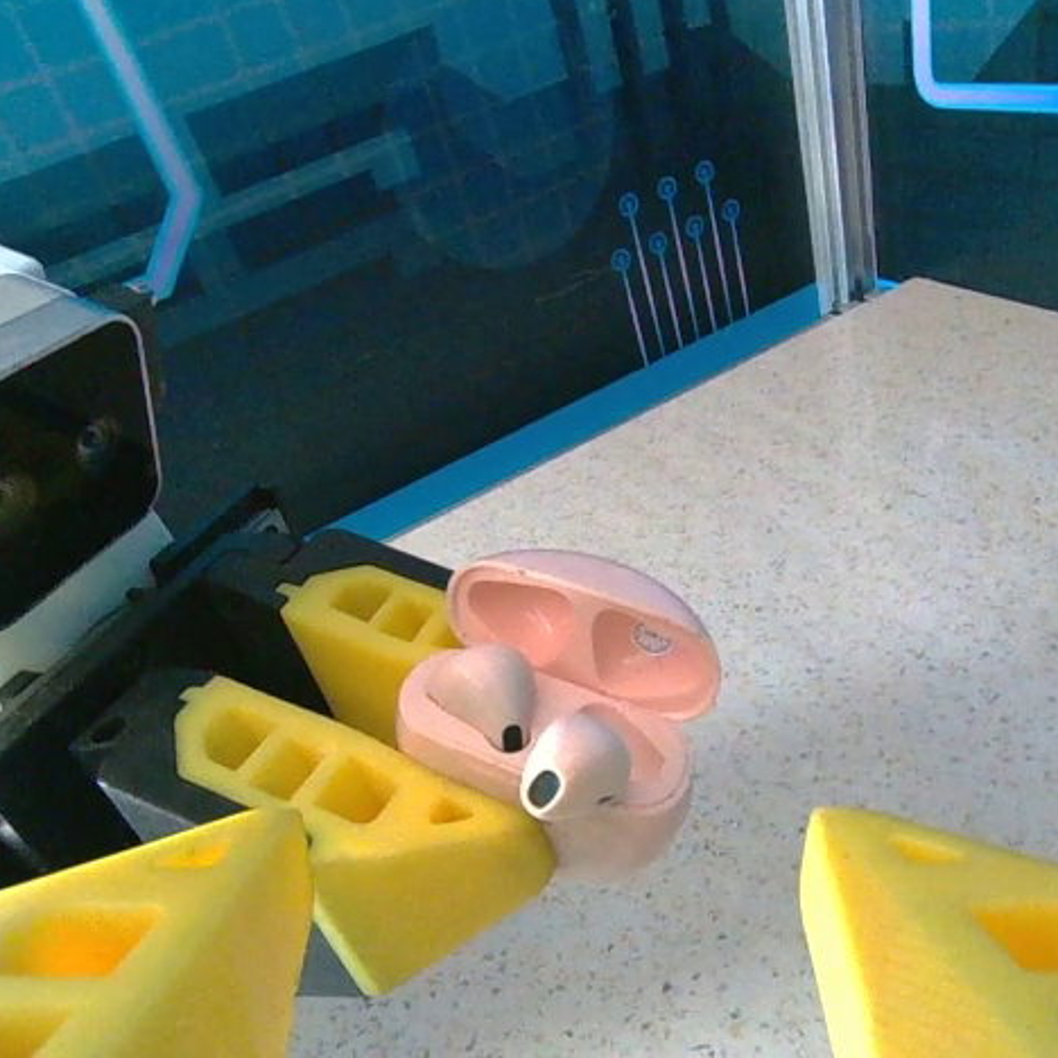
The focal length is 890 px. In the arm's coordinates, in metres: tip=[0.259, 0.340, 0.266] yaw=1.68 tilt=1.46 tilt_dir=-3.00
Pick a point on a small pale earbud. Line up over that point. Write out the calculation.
Small pale earbud: at (484, 683)
Spot straight below the gripper: below the image
Gap right in the image ≈ -0.014 m
Gap up in the image ≈ 0.042 m
Image right, in the arm's axes = (cos(yaw), sin(yaw)) = (cos(1.68), sin(1.68)) = (-0.109, 0.994)
Image up, in the arm's axes = (-sin(yaw), cos(yaw)) = (-0.994, -0.109)
Move = gap right * image right + gap up * image up = -0.014 * (-0.109, 0.994) + 0.042 * (-0.994, -0.109) = (-0.040, -0.018) m
New position = tip + move = (0.259, 0.340) + (-0.040, -0.018) = (0.219, 0.322) m
Distance to move = sqrt((-0.040)^2 + (-0.018)^2) = 0.044 m
Already lined up (within 0.02 m)? 0.044 >= 0.02, so no
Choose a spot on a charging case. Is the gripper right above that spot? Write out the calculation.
Charging case: at (616, 649)
Spot straight below the gripper: below the image
Gap right in the image ≈ 0.006 m
Gap up in the image ≈ 0.052 m
Image right, in the arm's axes = (cos(yaw), sin(yaw)) = (cos(1.68), sin(1.68)) = (-0.109, 0.994)
Image up, in the arm's axes = (-sin(yaw), cos(yaw)) = (-0.994, -0.109)
Move = gap right * image right + gap up * image up = 0.006 * (-0.109, 0.994) + 0.052 * (-0.994, -0.109) = (-0.052, 0.000) m
New position = tip + move = (0.259, 0.340) + (-0.052, 0.000) = (0.207, 0.340) m
Distance to move = sqrt((-0.052)^2 + 0.000^2) = 0.052 m
Lined up (within 0.02 m)? 0.052 >= 0.02, so no
